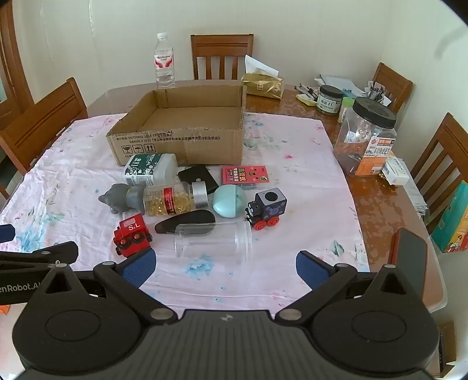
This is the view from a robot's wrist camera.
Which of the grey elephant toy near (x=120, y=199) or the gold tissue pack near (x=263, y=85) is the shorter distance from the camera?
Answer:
The grey elephant toy is nearer.
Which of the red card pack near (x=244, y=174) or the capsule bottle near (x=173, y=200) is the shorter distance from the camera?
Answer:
The capsule bottle is nearer.
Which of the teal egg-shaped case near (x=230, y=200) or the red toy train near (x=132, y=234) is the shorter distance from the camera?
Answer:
The red toy train is nearer.
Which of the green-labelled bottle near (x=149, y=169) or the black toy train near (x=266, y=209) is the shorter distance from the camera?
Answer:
The black toy train is nearer.
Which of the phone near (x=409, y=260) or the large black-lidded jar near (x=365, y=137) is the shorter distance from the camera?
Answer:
The phone is nearer.
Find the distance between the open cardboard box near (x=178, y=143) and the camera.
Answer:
Around 13.9 inches.
